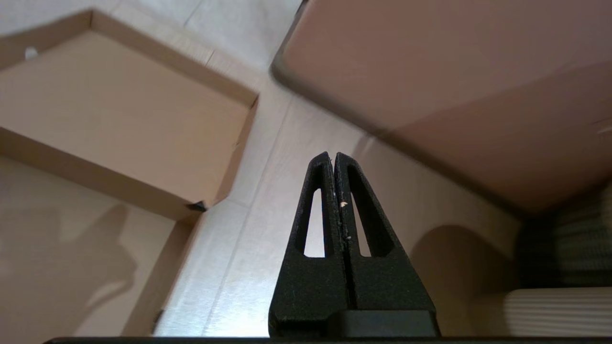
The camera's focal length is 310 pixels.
Prompt: Estimate depth: the shoebox at (119, 119).
Response: Around 48.5 cm.

Prompt: Which one is deeper in the image, pixel (114, 114) or pixel (123, 46)?
Response: Pixel (123, 46).

Prompt: distance camera pixel (11, 65)
Response: Around 43.7 cm.

Prompt: How far does pixel (103, 76) lie from the point of view of this shot?
Response: Around 51.2 cm.

Prompt: For this image, is pixel (182, 191) less than 90 cm away from the camera?
Response: Yes.

Prompt: Depth reading at pixel (184, 159)?
Response: Around 50.9 cm.

Prompt: From where this photo was taken, how far away is pixel (139, 53)?
Response: Around 57.5 cm.

